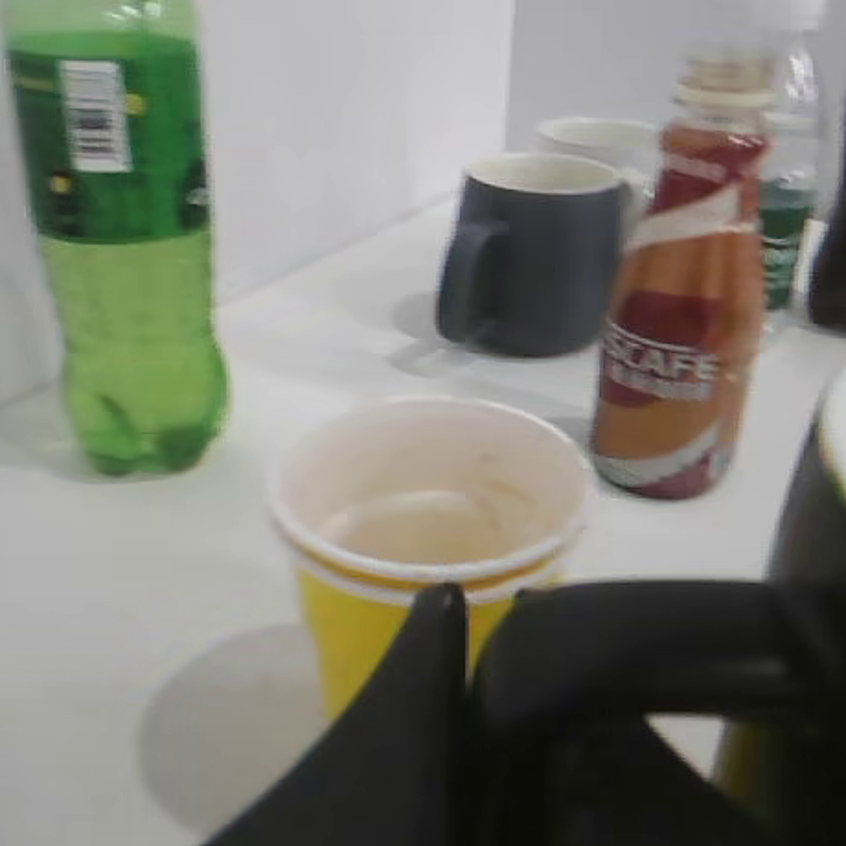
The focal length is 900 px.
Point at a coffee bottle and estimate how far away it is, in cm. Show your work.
Pixel: (681, 315)
Edge pixels: (646, 497), (744, 53)
Size in the image = sqrt((744 - 646)^2 + (497 - 53)^2) = 455 px
True size: about 15.6 cm
Distance = focal length * true size / size in the image = 900 * 15.6 / 455 = 30.9 cm
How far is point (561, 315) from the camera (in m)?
0.44
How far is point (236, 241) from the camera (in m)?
0.49
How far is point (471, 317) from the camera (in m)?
0.42
